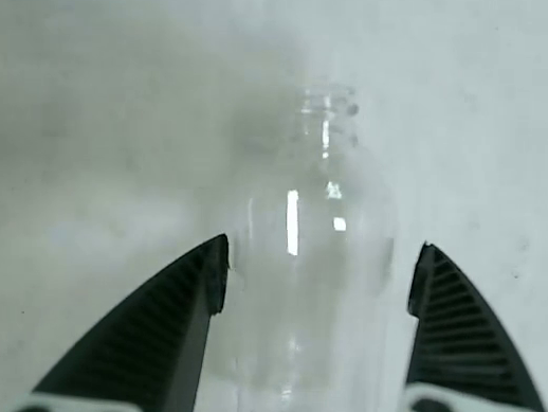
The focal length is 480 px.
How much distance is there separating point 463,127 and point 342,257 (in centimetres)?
5.3

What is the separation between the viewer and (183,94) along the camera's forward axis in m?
0.14

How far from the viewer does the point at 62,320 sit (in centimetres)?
15.7

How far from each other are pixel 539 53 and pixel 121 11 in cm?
11.6

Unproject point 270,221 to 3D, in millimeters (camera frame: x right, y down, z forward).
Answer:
(-1, 5, 146)

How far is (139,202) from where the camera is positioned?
145 millimetres

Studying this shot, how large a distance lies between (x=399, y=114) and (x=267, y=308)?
0.07m

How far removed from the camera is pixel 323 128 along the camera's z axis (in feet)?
0.46

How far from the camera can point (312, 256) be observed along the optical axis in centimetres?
14.9

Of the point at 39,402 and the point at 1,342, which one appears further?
the point at 1,342

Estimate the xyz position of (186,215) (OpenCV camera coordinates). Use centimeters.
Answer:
(-2.7, 0.3, 14.7)

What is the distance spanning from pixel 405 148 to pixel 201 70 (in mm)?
64

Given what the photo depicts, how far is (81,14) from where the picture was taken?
127 millimetres

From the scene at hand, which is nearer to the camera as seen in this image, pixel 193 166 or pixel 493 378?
pixel 493 378

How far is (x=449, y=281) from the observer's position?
11.4cm

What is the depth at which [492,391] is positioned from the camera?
8.2 cm

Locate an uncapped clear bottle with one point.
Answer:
[320, 206]
